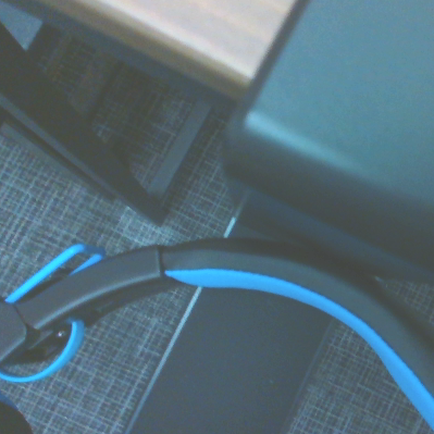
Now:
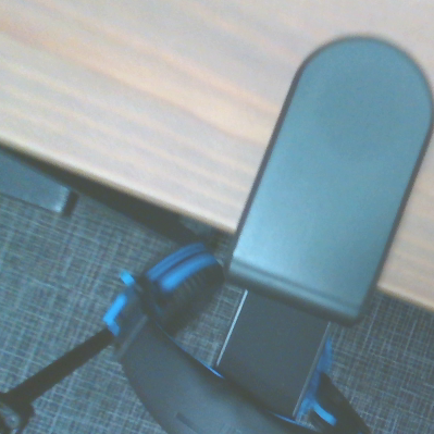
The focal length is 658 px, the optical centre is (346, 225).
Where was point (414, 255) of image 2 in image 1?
out of view
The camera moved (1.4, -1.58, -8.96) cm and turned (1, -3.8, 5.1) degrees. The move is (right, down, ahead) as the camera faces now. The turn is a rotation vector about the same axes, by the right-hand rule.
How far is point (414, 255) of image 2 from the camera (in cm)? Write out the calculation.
Same point in image 1: out of view, so can't triangulate
Depth by eye ≈ 16.3 cm
